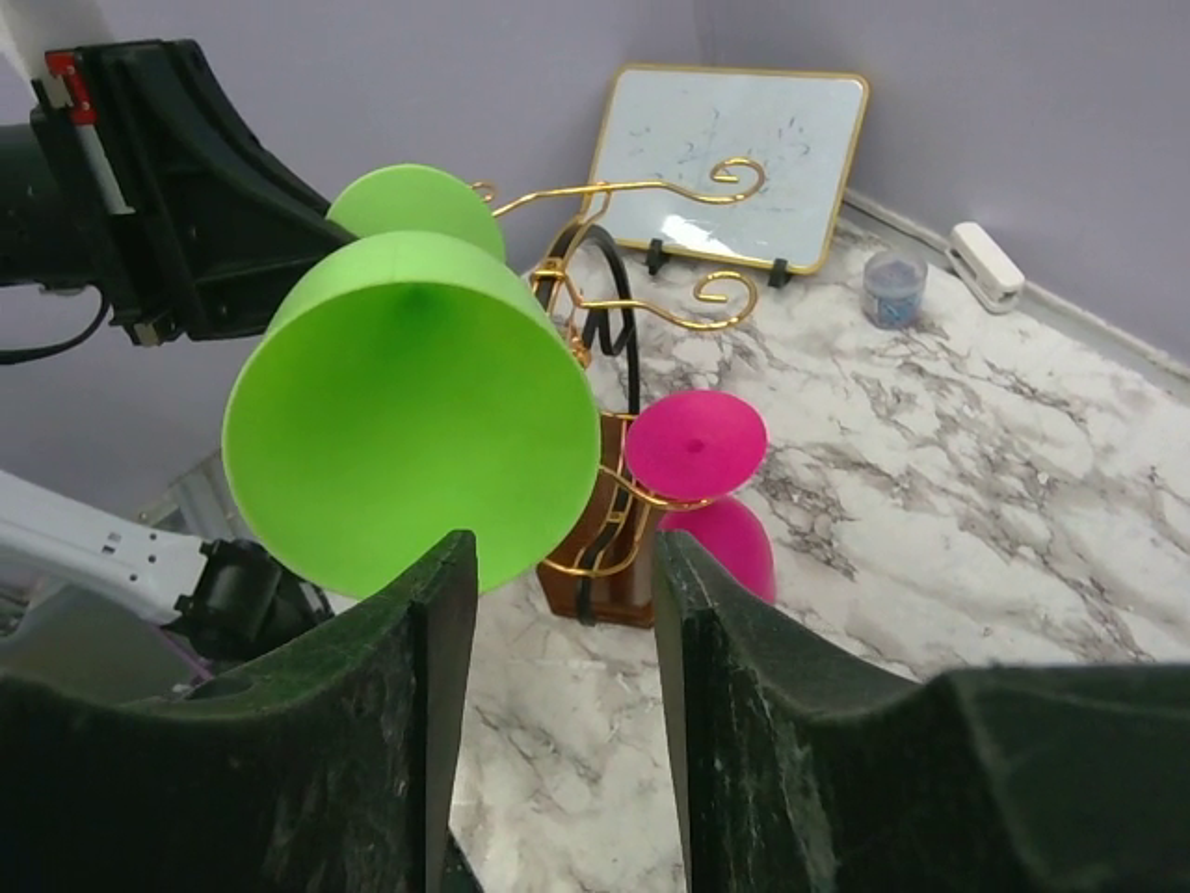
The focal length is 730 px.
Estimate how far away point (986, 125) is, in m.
0.671
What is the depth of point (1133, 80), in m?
0.548
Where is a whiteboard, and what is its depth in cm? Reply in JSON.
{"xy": [675, 121], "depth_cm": 83.9}
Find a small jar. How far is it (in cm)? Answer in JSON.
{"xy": [895, 274], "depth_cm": 71.4}
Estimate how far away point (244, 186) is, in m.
0.255
